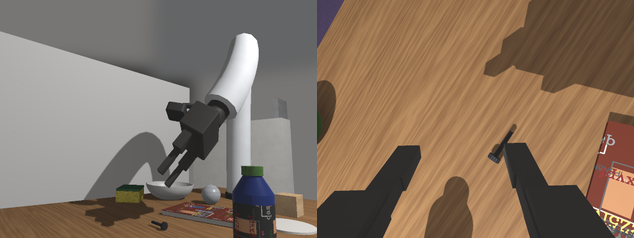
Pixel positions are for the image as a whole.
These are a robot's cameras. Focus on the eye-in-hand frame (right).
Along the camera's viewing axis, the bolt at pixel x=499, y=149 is 0.217 m out.
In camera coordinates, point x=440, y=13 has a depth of 0.307 m.
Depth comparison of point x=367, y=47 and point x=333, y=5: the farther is point x=333, y=5.
